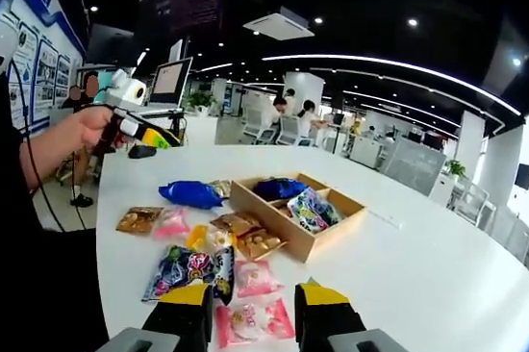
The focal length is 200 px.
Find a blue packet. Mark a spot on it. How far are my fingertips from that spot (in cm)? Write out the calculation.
Where the fingertips would meet: pixel (270, 275), depth ~ 12.8 cm
Blue packet: pixel (196, 194), depth ~ 34.2 cm
Forward = object depth - fingertip depth = 34.2 - 12.8 = 21.4 cm
Right of the fingertips ~ -11.1 cm
Down from the fingertips ~ -5.3 cm
Distance = sqrt(forward**2 + right**2 + down**2) = sqrt(21.4**2 + (-11.1)**2 + (-5.3)**2) = 24.7 cm
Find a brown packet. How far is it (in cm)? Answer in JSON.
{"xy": [137, 222], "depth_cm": 27.1}
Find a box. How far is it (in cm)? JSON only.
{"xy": [303, 244], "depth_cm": 26.6}
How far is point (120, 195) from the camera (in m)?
0.35
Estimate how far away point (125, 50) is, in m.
1.08
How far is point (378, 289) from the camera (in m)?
0.22
